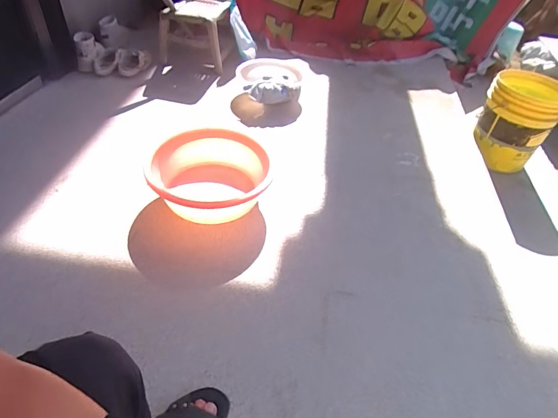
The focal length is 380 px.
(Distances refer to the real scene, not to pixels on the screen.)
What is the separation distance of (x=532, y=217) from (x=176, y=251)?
4.740 ft

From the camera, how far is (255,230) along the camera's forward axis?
1.190m

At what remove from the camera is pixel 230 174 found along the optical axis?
51.14 inches

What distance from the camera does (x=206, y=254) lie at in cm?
111.1

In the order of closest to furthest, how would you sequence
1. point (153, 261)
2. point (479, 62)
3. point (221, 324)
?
point (221, 324) → point (153, 261) → point (479, 62)

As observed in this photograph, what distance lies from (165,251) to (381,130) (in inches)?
41.88

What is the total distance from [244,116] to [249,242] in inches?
29.61

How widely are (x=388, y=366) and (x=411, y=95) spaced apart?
1.412 metres

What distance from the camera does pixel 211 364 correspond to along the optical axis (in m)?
0.876

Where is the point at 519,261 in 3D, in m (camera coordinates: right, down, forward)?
(0.804, 0.176, 1.259)

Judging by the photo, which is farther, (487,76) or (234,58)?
(487,76)

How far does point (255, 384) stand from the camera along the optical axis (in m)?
0.850

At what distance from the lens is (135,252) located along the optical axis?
3.507 feet

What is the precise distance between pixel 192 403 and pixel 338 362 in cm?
34.3

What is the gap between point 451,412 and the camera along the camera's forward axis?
33.05 inches

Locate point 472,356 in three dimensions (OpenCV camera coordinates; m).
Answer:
(0.483, 0.369, 0.941)

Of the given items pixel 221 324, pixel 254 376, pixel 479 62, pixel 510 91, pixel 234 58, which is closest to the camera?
pixel 254 376

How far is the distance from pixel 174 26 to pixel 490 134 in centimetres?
149.5

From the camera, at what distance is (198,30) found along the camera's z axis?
5.947 feet

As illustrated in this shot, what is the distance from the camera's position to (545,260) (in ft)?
4.348

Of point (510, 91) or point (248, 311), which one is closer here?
point (248, 311)

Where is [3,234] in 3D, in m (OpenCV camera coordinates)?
(-0.798, 0.073, 1.089)

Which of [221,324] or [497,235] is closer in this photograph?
[221,324]
